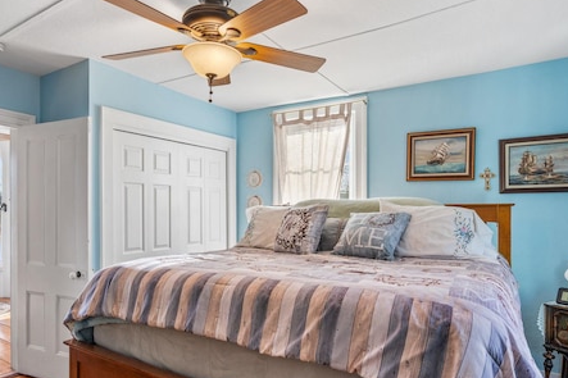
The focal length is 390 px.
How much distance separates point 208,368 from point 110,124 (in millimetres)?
2259

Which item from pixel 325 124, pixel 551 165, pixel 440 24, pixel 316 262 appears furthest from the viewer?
pixel 325 124

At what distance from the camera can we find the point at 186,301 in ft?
5.21

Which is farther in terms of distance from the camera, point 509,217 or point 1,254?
point 1,254

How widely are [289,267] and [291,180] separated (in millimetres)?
2393

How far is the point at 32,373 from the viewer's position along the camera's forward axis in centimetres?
291

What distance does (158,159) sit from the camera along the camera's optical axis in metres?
3.56

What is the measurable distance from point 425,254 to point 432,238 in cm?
11

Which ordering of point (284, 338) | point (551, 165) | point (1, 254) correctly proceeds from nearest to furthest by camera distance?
1. point (284, 338)
2. point (551, 165)
3. point (1, 254)

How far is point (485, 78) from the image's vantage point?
3.47m

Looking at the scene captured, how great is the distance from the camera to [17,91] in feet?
10.5

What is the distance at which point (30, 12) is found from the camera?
231cm

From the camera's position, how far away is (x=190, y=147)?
3.96m

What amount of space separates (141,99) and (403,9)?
224cm

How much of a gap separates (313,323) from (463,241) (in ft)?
5.30

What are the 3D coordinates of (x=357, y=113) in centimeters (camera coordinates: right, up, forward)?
(71, 73, 399)

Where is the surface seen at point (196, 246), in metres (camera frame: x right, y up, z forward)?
(-0.91, -0.61, 3.98)

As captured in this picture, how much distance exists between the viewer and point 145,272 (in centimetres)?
180

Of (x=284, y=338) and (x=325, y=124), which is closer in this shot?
(x=284, y=338)

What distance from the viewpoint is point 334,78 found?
11.7 feet

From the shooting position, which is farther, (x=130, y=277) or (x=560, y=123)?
(x=560, y=123)

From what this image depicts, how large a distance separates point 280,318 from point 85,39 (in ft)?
7.91

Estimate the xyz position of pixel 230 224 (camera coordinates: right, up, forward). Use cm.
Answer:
(-64, -43, 454)
